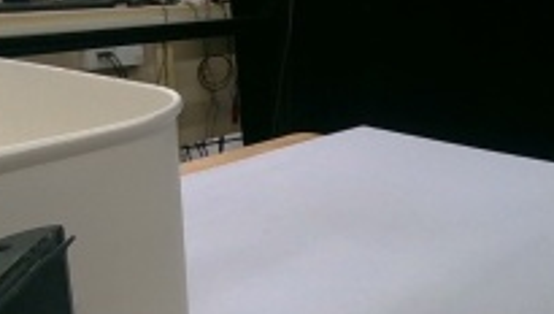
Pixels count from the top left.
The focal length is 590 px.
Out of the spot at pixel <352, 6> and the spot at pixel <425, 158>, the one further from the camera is the spot at pixel <352, 6>.
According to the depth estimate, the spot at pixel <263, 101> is 1.66 meters from the camera.
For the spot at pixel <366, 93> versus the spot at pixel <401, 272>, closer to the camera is the spot at pixel <401, 272>.
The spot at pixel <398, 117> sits 1.41 meters from the camera.
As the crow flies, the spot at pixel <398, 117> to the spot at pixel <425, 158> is 0.81 meters.
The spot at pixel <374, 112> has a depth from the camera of 1.47 meters.
